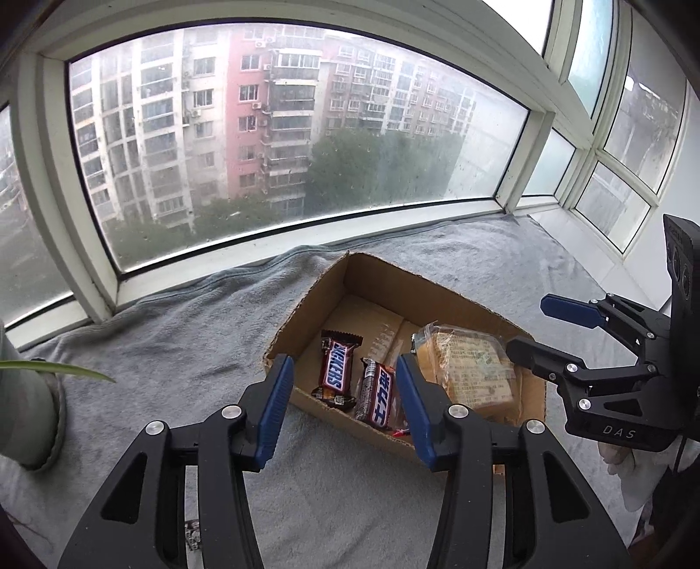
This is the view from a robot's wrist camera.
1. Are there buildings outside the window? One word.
Yes
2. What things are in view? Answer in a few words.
Cardboard box, packaged snacks, grippers, windows, grey blanket, plant pot
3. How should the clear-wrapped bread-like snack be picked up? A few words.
Grip gently, avoid squashing it
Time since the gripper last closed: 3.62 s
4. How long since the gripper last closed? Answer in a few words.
3.62 s
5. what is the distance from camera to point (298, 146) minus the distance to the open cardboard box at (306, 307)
It's 4.8 centimetres deeper.
